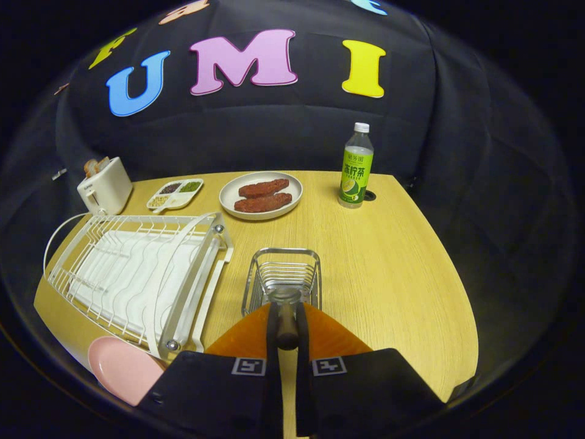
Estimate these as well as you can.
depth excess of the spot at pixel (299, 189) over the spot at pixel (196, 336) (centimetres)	26.7
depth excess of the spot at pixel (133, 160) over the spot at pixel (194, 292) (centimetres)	33.8
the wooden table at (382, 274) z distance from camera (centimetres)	27.9
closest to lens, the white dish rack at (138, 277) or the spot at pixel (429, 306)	spot at pixel (429, 306)
